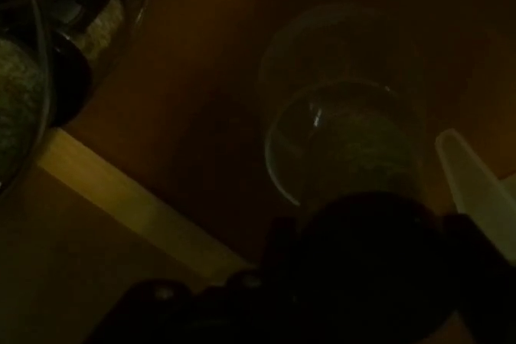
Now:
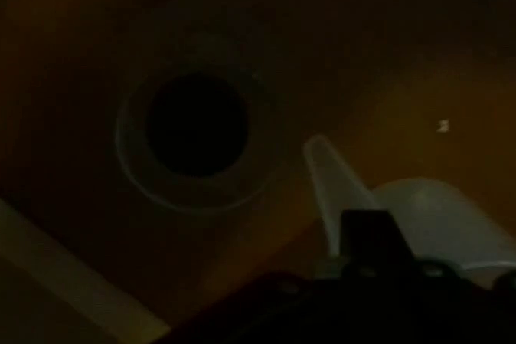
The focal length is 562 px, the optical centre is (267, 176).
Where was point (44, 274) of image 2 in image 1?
[198, 266]
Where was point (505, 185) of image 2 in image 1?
out of view
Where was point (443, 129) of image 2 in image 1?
out of view
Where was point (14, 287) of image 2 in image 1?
[175, 279]
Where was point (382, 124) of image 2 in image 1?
out of view
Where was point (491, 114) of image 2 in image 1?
out of view
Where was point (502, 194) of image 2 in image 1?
out of view
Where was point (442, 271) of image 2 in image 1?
on the gripper
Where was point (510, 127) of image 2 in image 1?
out of view
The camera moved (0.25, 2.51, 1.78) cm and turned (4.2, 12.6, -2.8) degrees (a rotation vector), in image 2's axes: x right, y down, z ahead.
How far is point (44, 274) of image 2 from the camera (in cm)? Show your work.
Match in image 1: (198, 266)
Lens distortion: small
Corrected for the turn = (198, 266) rotated by (-4.2, -12.6, 2.8) degrees = (59, 308)
Parallax in y = 308 - 274 = 34 px
Pixels from centre = 308 - 176 = 132 px
Depth = (focal length * move down - pixels from centre * move ahead) / parallax = (562 * 2.51 - 132 * 1.78) / 34 = (1410.62 - 234.96) / 34 = 1175.66 / 34 = 34.6 cm
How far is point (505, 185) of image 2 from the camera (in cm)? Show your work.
Match in image 1: out of view, so can't triangulate
Depth by eye: about 38.4 cm
